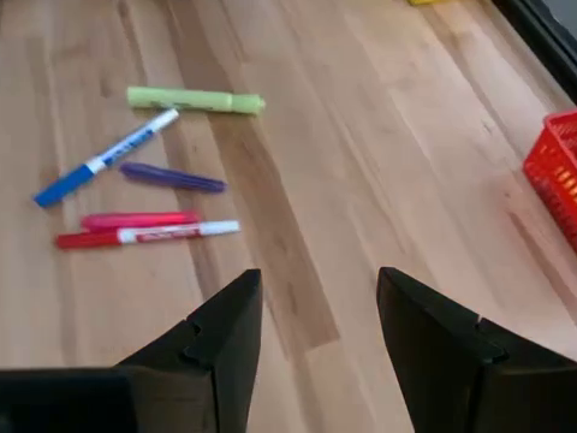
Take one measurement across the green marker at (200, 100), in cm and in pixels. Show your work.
Physical span ≈ 12.3 cm
Edges: (127, 96), (264, 104)
Apparent span = √((264 − 127)² + (104 − 96)²) = 137 px
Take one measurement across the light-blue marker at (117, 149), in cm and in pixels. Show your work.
Physical span ≈ 13.5 cm
Edges: (38, 204), (174, 111)
Apparent span = √((174 − 38)² + (204 − 111)²) = 165 px
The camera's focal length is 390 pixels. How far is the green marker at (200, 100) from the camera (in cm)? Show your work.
Depth = focal length × physical span / apparent span = 390 × 12.3 / 137 = 35.0 cm
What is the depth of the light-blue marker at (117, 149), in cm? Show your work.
Depth = focal length × physical span / apparent span = 390 × 13.5 / 165 = 31.9 cm
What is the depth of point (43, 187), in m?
0.319
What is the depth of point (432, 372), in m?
0.075
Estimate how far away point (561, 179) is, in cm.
31.8
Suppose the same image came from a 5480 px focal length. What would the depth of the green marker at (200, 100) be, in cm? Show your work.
Depth = focal length × physical span / apparent span = 5480 × 12.3 / 137 = 492.0 cm
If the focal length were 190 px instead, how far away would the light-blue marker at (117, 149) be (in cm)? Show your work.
Depth = focal length × physical span / apparent span = 190 × 13.5 / 165 = 15.5 cm
